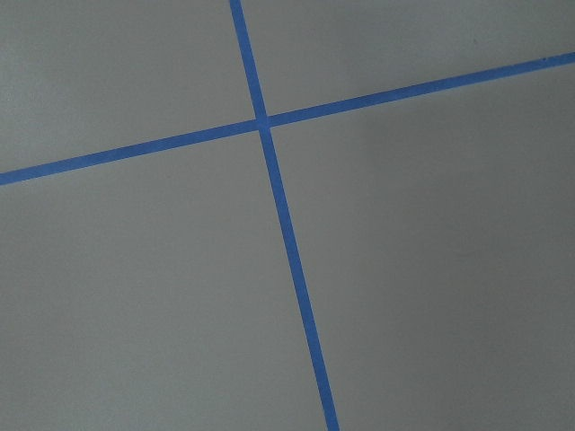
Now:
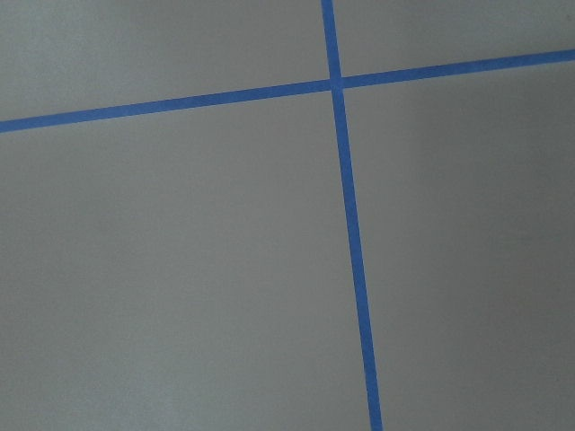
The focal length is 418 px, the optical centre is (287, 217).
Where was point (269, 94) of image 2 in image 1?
[196, 139]
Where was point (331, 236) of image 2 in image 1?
[274, 276]
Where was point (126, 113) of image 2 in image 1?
[46, 172]
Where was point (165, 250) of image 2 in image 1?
[103, 311]
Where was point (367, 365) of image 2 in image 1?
[325, 403]
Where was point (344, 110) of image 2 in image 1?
[274, 149]
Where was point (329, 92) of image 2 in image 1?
[256, 132]
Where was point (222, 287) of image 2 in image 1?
[167, 343]
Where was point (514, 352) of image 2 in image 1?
[465, 368]
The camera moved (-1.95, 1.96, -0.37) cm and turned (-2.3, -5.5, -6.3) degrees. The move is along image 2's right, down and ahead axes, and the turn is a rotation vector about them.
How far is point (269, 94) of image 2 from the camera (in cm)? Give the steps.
In image 1: (196, 139)
Lens distortion: small
Corrected for the turn = (196, 139) rotated by (2.3, 5.5, 6.3) degrees = (247, 116)
Shift in x = 247 - 269 = -22 px
Pixels from centre = 247 - 287 = -40 px
Depth = (focal length × move right - pixels from centre × move ahead) / shift = (418 × (-1.95) - (-40) × (-0.37)) / (-22) = (-815.1 - 14.8) / (-22) = -829.9 / (-22) = 37.7 cm
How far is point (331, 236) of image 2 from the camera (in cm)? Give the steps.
In image 1: (274, 276)
Lens distortion: small
Corrected for the turn = (274, 276) rotated by (2.3, 5.5, 6.3) degrees = (309, 259)
Shift in y = 259 - 236 = 23 px
Pixels from centre = 259 - 217 = 42 px
Depth = (focal length × move down - pixels from centre × move ahead) / shift = (418 × 1.96 - 42 × (-0.37)) / 23 = (819.28 - (-15.54)) / 23 = 834.82 / 23 = 36.3 cm
